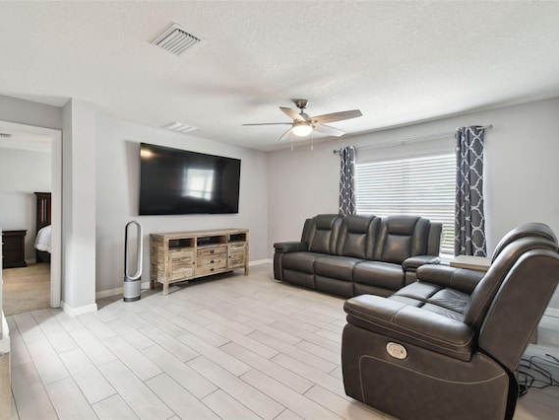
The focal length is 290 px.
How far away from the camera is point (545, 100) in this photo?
3.37 metres

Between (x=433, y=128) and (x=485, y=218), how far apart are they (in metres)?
1.42

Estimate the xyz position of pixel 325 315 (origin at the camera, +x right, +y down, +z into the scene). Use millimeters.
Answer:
(524, 1207, 3321)

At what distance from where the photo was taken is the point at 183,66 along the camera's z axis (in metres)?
2.49

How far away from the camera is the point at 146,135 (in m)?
4.38

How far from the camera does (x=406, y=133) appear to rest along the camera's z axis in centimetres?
444

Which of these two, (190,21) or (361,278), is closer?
(190,21)

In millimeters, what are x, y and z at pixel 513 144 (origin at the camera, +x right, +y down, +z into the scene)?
(2861, -803, 3572)

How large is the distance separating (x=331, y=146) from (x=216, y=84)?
9.73ft

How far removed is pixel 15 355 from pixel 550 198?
5.53 metres

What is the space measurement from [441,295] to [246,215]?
4189 mm

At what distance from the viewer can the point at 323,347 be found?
255 centimetres

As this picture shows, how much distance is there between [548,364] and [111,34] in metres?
4.17

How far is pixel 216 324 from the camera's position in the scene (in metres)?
3.01

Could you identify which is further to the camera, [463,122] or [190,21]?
[463,122]

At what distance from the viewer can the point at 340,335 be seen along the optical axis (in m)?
2.78

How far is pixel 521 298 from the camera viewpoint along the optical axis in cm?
130

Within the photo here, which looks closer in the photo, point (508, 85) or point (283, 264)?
point (508, 85)

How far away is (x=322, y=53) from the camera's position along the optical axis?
2.34 metres

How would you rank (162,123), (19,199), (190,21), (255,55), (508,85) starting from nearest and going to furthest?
1. (190,21)
2. (255,55)
3. (508,85)
4. (162,123)
5. (19,199)

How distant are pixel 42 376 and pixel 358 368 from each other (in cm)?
224

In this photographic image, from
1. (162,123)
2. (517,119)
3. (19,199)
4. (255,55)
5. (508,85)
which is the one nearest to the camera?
(255,55)

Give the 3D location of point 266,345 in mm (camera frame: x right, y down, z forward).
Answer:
(-122, 1212, 2573)
